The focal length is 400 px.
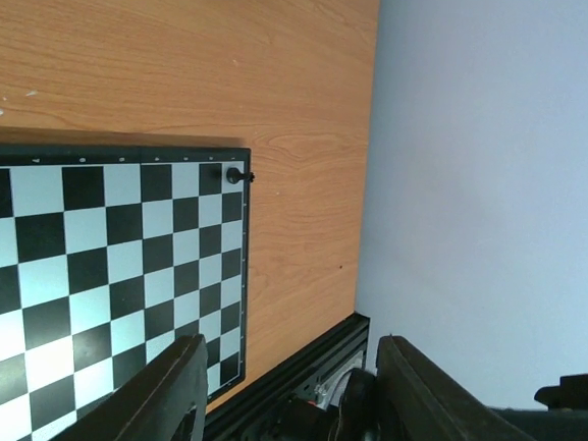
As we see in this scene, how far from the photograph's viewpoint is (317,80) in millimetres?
557

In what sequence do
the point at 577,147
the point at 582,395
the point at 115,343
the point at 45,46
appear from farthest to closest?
the point at 577,147 > the point at 115,343 > the point at 45,46 > the point at 582,395

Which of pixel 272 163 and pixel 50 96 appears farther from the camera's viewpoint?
pixel 272 163

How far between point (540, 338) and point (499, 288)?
0.101 m

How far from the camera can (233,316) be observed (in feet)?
1.494

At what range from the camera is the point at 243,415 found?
20.16 inches

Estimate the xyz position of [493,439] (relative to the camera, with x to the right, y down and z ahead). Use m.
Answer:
(0.026, 0.029, 0.052)

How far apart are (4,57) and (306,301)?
19.07 inches

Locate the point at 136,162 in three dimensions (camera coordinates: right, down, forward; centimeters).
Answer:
(-12.9, -4.7, 32.2)

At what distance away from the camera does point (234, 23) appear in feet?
1.346

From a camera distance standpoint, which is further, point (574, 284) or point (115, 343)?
point (574, 284)

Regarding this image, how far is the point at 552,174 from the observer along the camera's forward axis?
0.640 meters

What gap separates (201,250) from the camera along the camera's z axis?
1.298ft

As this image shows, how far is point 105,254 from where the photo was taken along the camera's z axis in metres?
0.311

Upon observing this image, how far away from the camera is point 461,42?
2.260ft

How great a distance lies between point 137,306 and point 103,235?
0.072 m

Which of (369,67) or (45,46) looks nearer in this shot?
(45,46)

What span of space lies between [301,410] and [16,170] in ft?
1.565

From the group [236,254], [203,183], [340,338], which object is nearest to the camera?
[203,183]

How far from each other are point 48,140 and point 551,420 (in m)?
0.316

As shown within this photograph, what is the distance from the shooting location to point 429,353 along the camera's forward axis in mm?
791

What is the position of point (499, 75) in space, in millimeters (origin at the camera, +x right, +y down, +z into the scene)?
(345, -243, 664)

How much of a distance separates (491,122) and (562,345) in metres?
0.390
